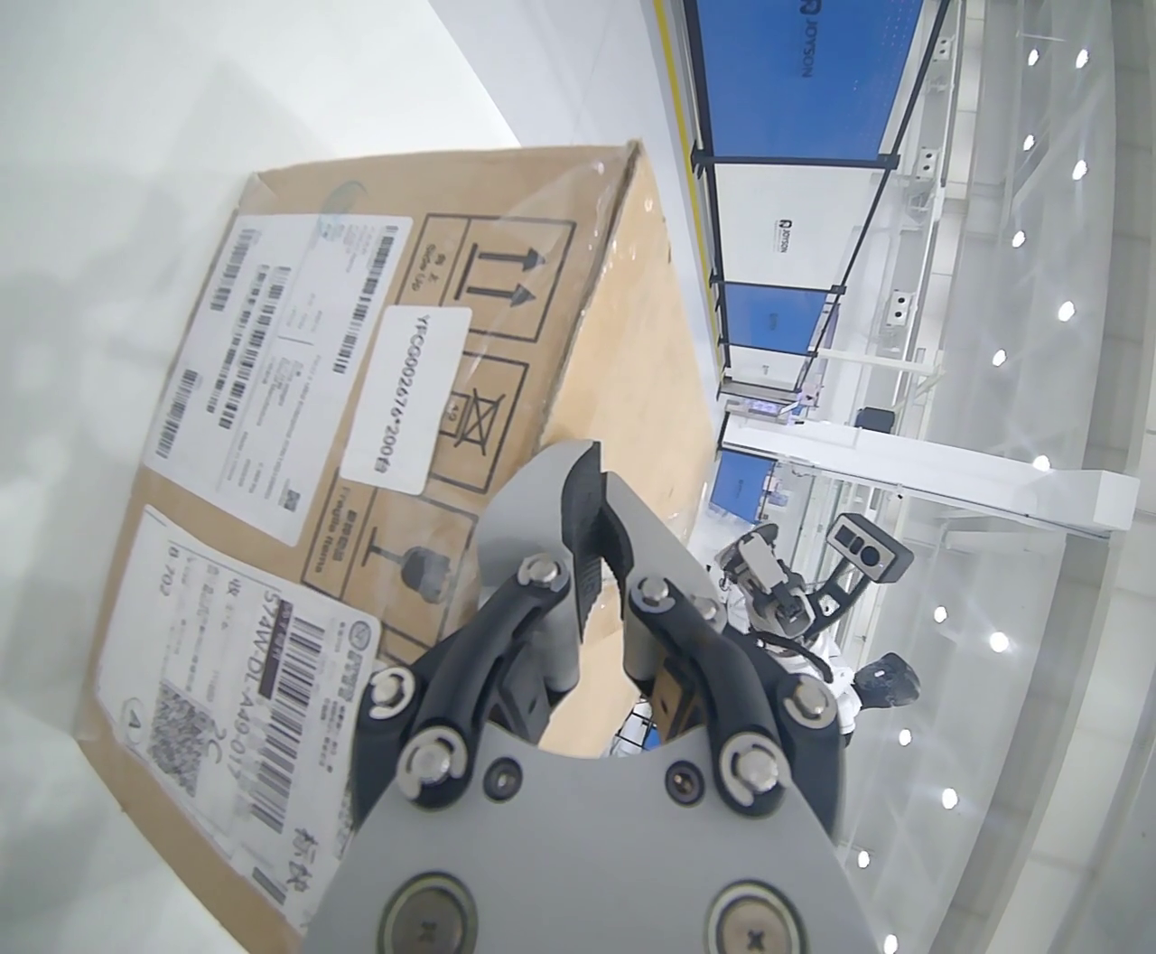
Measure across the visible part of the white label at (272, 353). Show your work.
Real size ≈ 9.7 cm
Opposite edges: (217, 506), (322, 216)
Size in the image = sqrt((322 - 217)^2 + (506 - 216)^2) = 308 px
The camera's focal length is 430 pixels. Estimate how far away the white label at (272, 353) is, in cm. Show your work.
Depth = focal length * real size / size in the image = 430 * 9.7 / 308 = 13.5 cm
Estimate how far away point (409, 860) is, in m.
0.05
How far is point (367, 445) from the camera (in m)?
0.11
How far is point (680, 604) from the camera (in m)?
0.08
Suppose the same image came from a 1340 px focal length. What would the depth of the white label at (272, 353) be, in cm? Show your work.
Depth = focal length * real size / size in the image = 1340 * 9.7 / 308 = 42.2 cm
